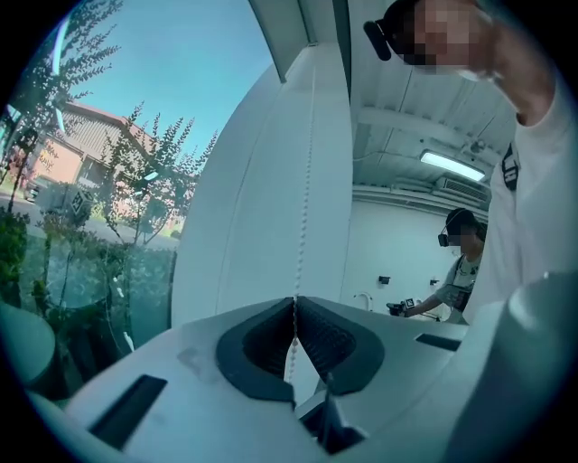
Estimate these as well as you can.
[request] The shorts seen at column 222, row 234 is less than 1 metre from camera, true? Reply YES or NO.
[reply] I can't spot any shorts.
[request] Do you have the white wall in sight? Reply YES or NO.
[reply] YES.
